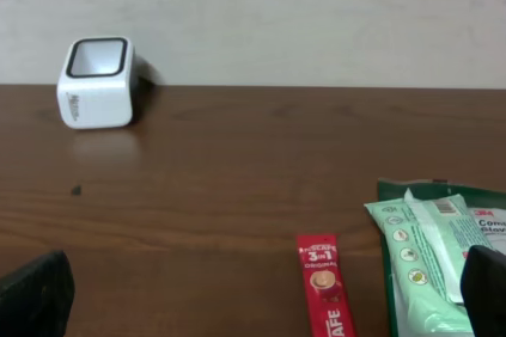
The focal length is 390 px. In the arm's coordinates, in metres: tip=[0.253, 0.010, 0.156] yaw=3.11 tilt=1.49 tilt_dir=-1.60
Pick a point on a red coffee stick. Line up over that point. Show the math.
Red coffee stick: pixel (324, 295)
Where the gripper would land: below the image
Gap right in the image ≈ 0.041 m
Gap up in the image ≈ 0.121 m
Image right, in the arm's axes = (cos(yaw), sin(yaw)) = (cos(3.11), sin(3.11)) = (-1.000, 0.032)
Image up, in the arm's axes = (-sin(yaw), cos(yaw)) = (-0.032, -1.000)
Move = gap right × image right + gap up × image up = 0.041 × (-1.000, 0.032) + 0.121 × (-0.032, -1.000) = (-0.045, -0.120) m
Target = tip + move = (0.253, 0.010) + (-0.045, -0.120) = (0.208, -0.110) m
Length of the move = √((-0.045)² + (-0.120)²) = 0.128 m
Lined up to begin with (within 0.02 m)? 0.128 ≥ 0.02, so no
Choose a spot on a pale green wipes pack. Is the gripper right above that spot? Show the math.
Pale green wipes pack: pixel (426, 252)
Where the gripper would land: below the image
Gap right in the image ≈ 0.117 m
Gap up in the image ≈ 0.142 m
Image right, in the arm's axes = (cos(yaw), sin(yaw)) = (cos(3.11), sin(3.11)) = (-1.000, 0.032)
Image up, in the arm's axes = (-sin(yaw), cos(yaw)) = (-0.032, -1.000)
Move = gap right × image right + gap up × image up = 0.117 × (-1.000, 0.032) + 0.142 × (-0.032, -1.000) = (-0.122, -0.138) m
Target = tip + move = (0.253, 0.010) + (-0.122, -0.138) = (0.131, -0.128) m
Length of the move = √((-0.122)² + (-0.138)²) = 0.184 m
Lined up (within 0.02 m)? 0.184 ≥ 0.02, so no
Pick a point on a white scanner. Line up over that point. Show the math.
White scanner: pixel (97, 81)
Where the gripper would land: below the image
Gap right in the image ≈ -0.201 m
Gap up in the image ≈ 0.379 m
Image right, in the arm's axes = (cos(yaw), sin(yaw)) = (cos(3.11), sin(3.11)) = (-1.000, 0.032)
Image up, in the arm's axes = (-sin(yaw), cos(yaw)) = (-0.032, -1.000)
Move = gap right × image right + gap up × image up = -0.201 × (-1.000, 0.032) + 0.379 × (-0.032, -1.000) = (0.189, -0.385) m
Target = tip + move = (0.253, 0.010) + (0.189, -0.385) = (0.442, -0.375) m
Length of the move = √(0.189² + (-0.385)²) = 0.429 m
Lined up to begin with (within 0.02 m)? 0.429 ≥ 0.02, so no
